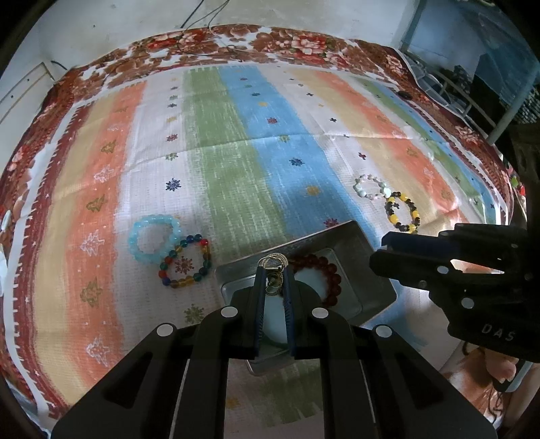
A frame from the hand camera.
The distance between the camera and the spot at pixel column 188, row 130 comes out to 33.3 centimetres.
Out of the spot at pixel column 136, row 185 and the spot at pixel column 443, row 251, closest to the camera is the spot at pixel column 443, row 251.
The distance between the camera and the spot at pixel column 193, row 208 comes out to 25.9 centimetres.
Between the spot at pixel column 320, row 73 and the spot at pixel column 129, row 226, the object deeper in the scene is the spot at pixel column 320, row 73.
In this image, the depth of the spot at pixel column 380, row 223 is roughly 28.7 centimetres.
